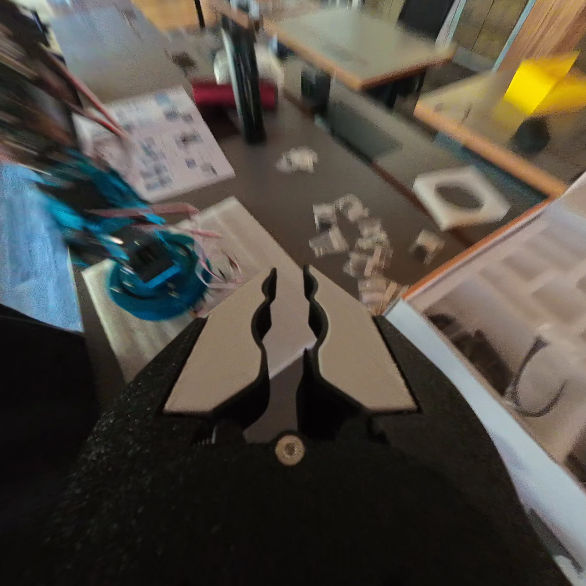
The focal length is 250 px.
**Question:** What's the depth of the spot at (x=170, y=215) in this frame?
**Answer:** I'd say 0.454 m.

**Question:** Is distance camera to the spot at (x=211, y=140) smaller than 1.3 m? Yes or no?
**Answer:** Yes.

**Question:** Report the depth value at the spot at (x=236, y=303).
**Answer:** Roughly 0.102 m from the viewpoint.

